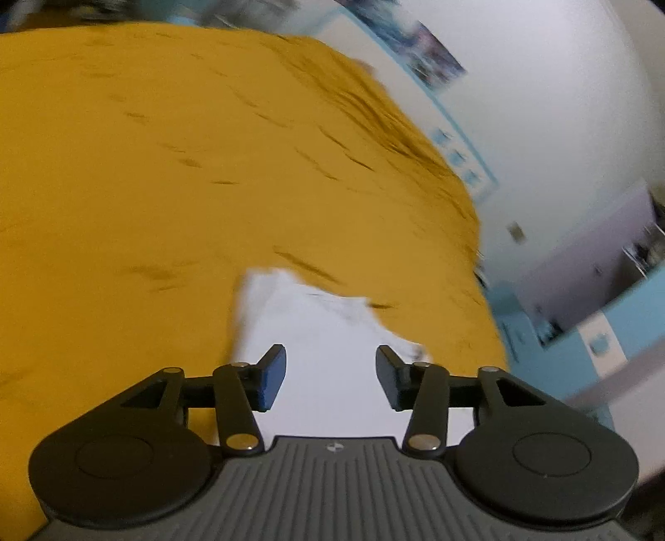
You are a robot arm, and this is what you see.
**Question:** Could you work out the distance between the white garment @ (333, 329) and the mustard-yellow bedcover @ (187, 167), in inches? Roughly is fine. Number only.
**Answer:** 11

**Question:** So how far away from us is the surface at (447, 25) in this picture, in inches? Roughly is fine. Number only.
**Answer:** 54

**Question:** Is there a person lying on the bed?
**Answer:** No, nobody is in view.

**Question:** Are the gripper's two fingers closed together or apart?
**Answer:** The two fingers are apart, with a gap between them.

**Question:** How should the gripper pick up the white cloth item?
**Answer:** Pinch a raised fold of the fabric between the fingers and lift it gently, taking care not to grab the cover underneath.

**Question:** Please tell me the depth of the white garment @ (333, 329) as seen from the camera. I need it in inches. Roughly is fine. Number only.
**Answer:** 15

**Question:** camera to the mustard-yellow bedcover @ (187, 167) distance pls
I need it in inches. Roughly is fine. Number only.
**Answer:** 14

